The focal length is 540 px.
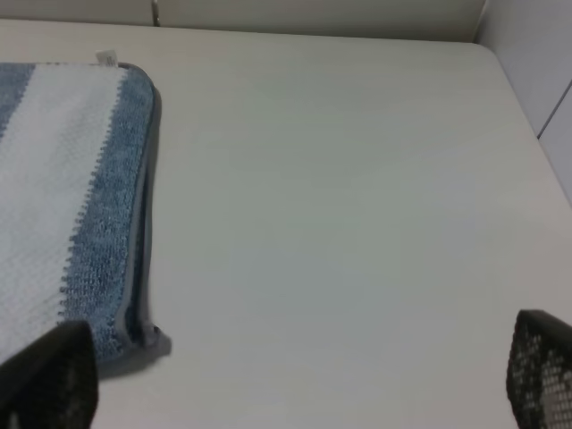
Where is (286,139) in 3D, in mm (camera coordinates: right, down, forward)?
(-2, -75, 544)

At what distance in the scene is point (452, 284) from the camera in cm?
45.1

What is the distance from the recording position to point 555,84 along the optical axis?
1.820 feet

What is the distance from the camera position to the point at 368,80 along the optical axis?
617 mm

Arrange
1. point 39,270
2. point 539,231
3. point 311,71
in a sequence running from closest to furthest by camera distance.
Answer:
point 39,270 → point 539,231 → point 311,71

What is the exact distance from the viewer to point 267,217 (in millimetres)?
478

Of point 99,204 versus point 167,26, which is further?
point 167,26

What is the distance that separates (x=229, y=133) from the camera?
0.541 m

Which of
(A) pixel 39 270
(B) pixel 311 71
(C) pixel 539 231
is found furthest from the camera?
(B) pixel 311 71

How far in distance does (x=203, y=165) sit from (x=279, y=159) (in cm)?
7.3

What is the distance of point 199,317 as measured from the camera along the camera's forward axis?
0.411 metres

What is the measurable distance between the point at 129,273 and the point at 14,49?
33.5cm

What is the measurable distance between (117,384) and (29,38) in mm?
421

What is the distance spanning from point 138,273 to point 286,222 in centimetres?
13.2

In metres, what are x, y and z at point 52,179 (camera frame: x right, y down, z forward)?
(-0.202, -0.031, 0.470)

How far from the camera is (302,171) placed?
51.8 cm

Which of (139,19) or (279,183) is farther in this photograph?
(139,19)

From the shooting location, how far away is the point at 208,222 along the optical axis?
469mm

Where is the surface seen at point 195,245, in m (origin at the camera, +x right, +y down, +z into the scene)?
(-0.077, 0.025, 0.452)

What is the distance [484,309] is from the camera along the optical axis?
17.29 inches

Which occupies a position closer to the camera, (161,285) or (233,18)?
(161,285)

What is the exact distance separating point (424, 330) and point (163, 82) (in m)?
0.367

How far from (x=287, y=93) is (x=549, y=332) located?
0.516m
